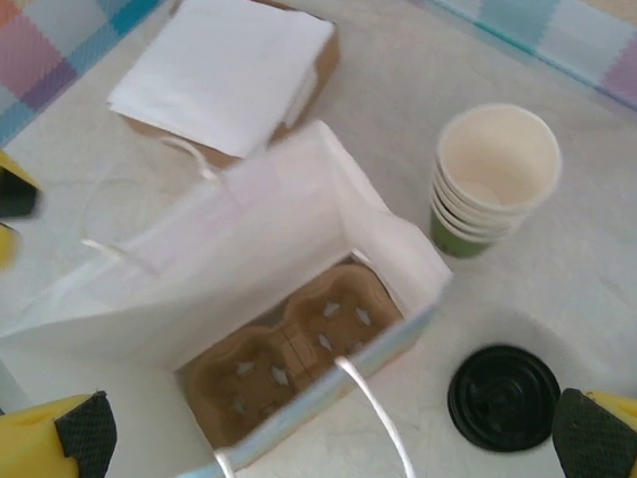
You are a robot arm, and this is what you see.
Could you check if the brown cup carrier near <291, 354> is closer to the camera than 100 centimeters? Answer: Yes.
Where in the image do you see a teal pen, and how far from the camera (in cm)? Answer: Not in frame.
